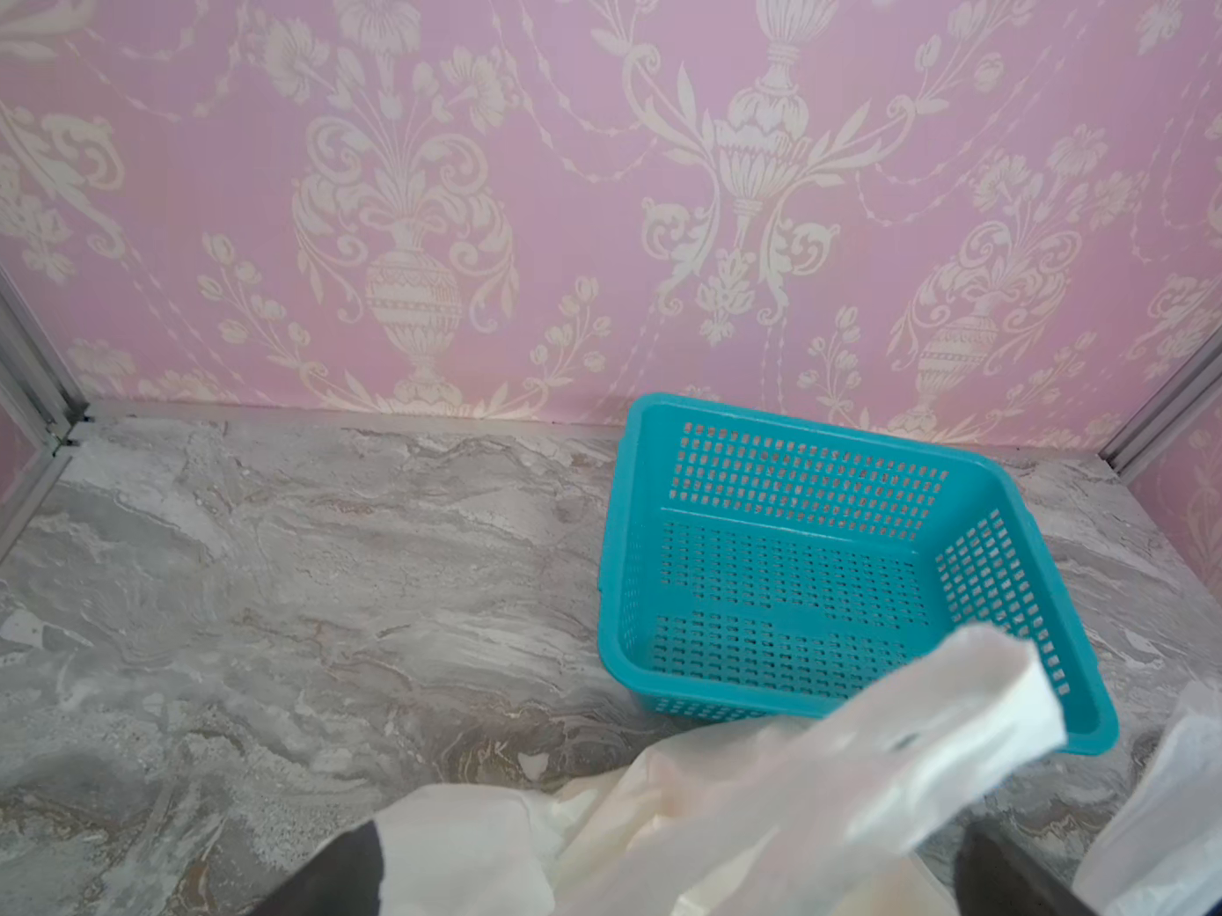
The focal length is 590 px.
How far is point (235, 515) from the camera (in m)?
0.496
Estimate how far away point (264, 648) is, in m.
0.431
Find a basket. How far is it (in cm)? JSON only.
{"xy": [807, 547], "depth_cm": 59.3}
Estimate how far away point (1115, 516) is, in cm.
72.2
